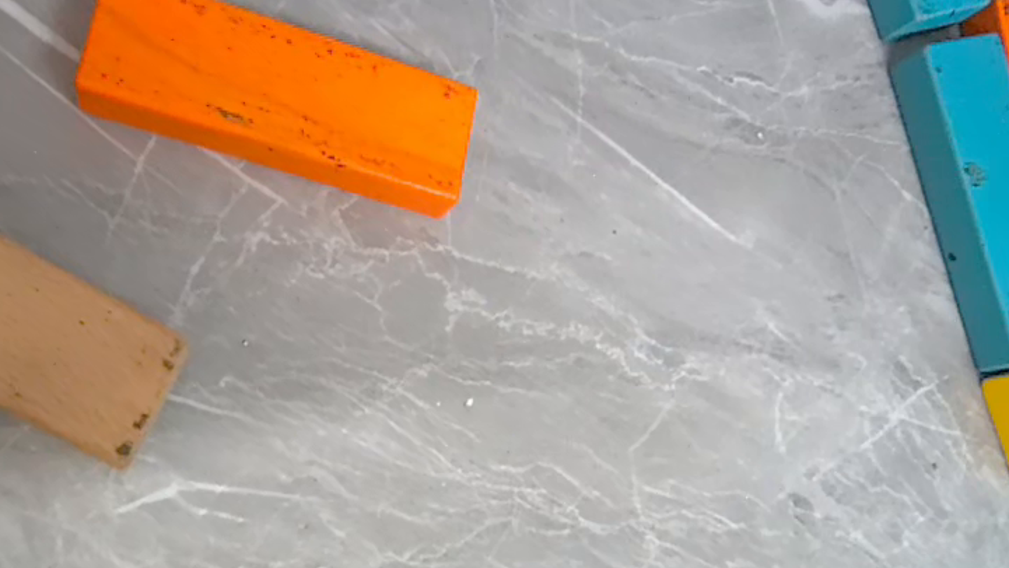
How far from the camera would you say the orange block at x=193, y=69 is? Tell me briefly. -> Relative to the camera, the orange block at x=193, y=69 sits at a depth of 0.208 m.
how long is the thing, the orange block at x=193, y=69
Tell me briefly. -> The longest side of the orange block at x=193, y=69 is approximately 0.087 m.
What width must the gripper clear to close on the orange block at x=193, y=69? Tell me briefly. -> The orange block at x=193, y=69 has a width of 0.031 m.
